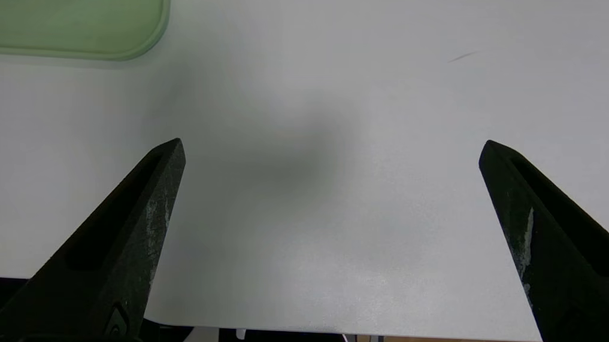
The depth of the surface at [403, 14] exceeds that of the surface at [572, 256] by 7 inches.
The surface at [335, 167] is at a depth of 10 inches.
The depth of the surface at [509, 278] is 10 inches.
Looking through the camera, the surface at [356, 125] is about 10 inches away.
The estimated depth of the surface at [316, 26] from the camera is 10 inches.
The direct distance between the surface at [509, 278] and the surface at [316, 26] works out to 8 inches.
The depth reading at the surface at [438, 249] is 10 inches.
